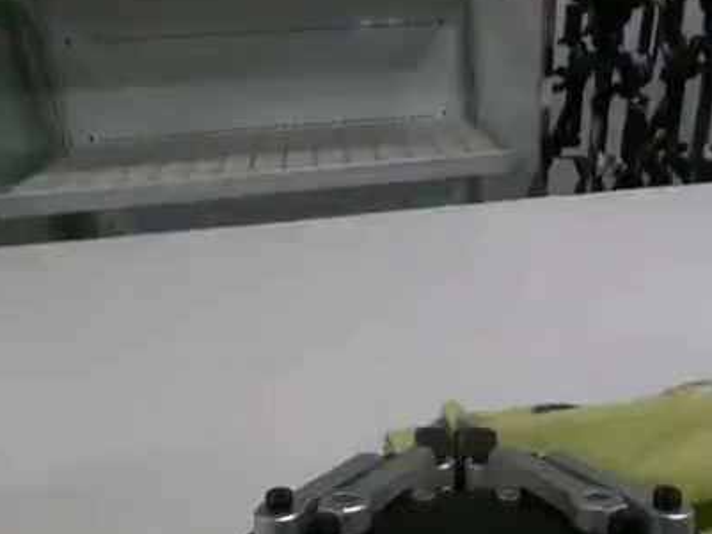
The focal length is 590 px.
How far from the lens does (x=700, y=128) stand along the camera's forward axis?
1.228m

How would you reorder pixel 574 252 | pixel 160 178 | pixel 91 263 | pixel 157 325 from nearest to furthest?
pixel 157 325 → pixel 574 252 → pixel 91 263 → pixel 160 178

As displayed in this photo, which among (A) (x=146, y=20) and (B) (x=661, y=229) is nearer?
(B) (x=661, y=229)

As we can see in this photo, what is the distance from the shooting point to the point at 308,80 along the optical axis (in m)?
1.339

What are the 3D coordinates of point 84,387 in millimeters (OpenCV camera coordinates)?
(-165, 74, 374)

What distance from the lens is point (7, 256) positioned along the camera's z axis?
592 mm

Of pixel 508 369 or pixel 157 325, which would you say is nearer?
pixel 508 369

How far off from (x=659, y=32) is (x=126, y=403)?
1.077m

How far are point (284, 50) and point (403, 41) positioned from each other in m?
0.261

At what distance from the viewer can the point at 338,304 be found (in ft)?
1.464

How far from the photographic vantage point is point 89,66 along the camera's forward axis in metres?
1.300

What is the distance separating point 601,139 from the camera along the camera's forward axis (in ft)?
3.813

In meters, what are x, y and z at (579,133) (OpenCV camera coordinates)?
(0.482, -0.286, 1.228)

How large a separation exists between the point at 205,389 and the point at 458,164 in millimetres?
780

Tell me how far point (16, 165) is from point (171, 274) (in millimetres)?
818

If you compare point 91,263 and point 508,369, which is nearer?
point 508,369

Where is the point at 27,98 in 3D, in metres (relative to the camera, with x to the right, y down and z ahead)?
(-0.653, -0.336, 1.262)

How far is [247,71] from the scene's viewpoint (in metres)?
1.324

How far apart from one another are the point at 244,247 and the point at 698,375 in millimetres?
398

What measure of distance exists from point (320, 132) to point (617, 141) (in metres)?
0.619

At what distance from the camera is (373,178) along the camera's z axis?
3.464 feet

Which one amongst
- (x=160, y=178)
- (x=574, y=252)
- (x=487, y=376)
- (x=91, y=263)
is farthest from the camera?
(x=160, y=178)

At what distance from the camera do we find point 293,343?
400 mm
